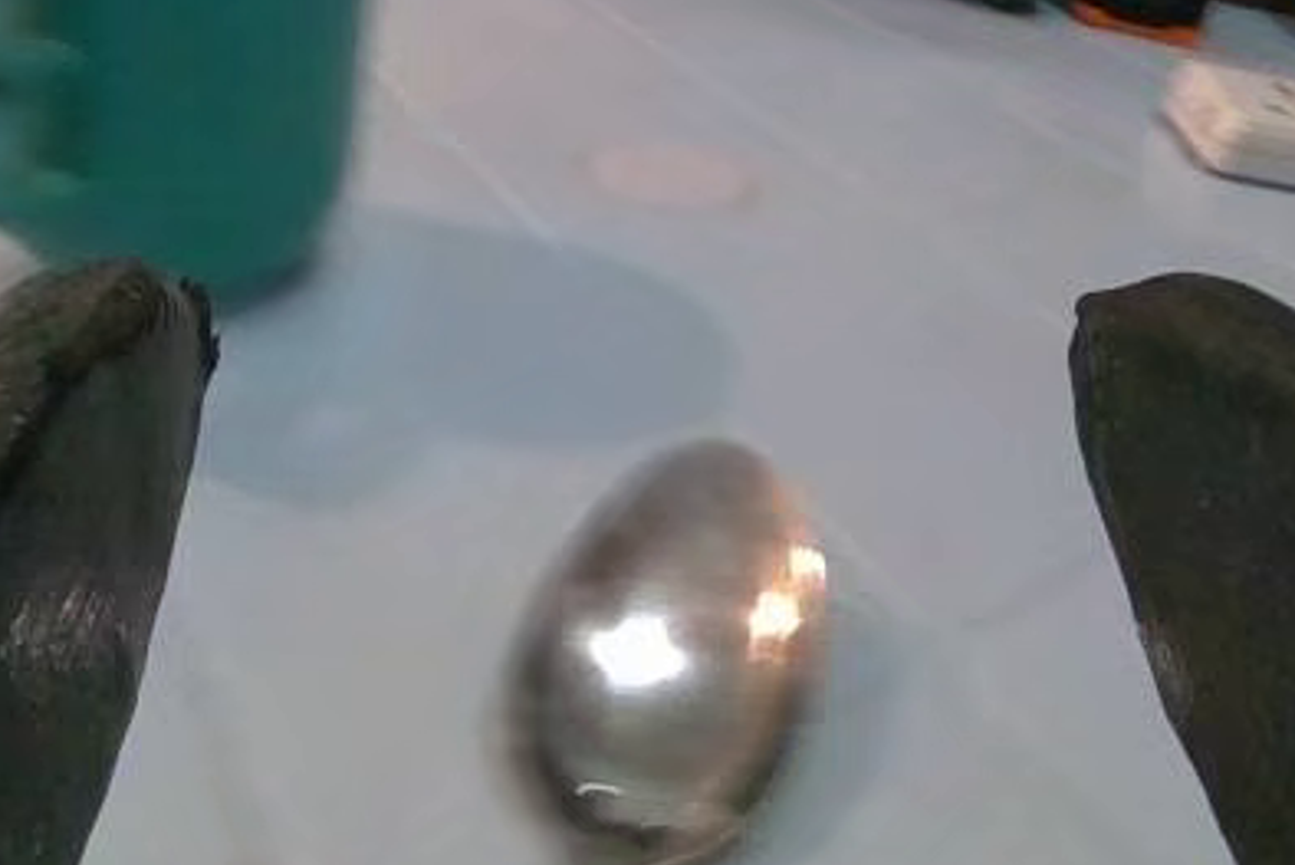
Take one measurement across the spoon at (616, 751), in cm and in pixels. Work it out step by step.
Real size ≈ 3.4 cm
Edge pixels: (511, 699), (749, 818)
Apparent size = sqrt((749 - 511)^2 + (818 - 699)^2) = 266 px
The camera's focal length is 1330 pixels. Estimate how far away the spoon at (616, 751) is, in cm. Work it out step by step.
Depth = focal length * real size / apparent size = 1330 * 3.4 / 266 = 17.0 cm
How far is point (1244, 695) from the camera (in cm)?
7.8
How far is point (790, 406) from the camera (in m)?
0.25
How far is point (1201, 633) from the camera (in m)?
0.08
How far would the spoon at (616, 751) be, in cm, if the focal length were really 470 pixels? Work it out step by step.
Depth = focal length * real size / apparent size = 470 * 3.4 / 266 = 6.0 cm
